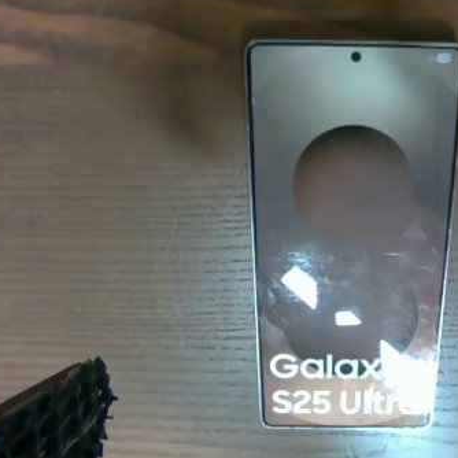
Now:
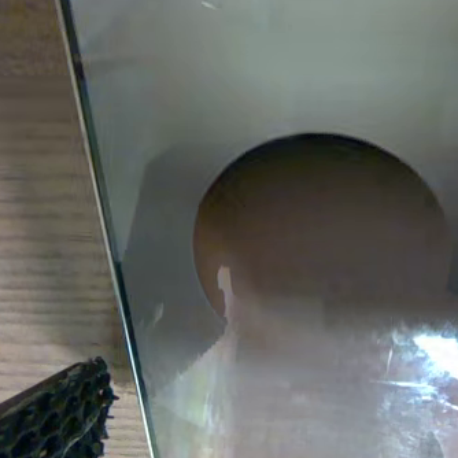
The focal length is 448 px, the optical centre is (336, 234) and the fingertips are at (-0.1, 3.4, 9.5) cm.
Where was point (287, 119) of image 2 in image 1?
[339, 119]
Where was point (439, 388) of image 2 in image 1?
[412, 257]
